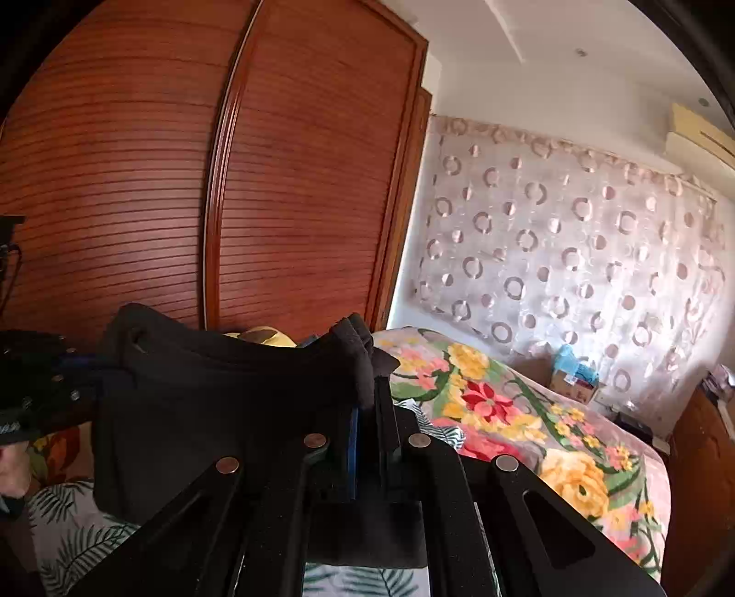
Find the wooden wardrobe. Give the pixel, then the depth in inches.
[228, 183], 25.2 in
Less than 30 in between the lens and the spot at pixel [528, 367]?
No
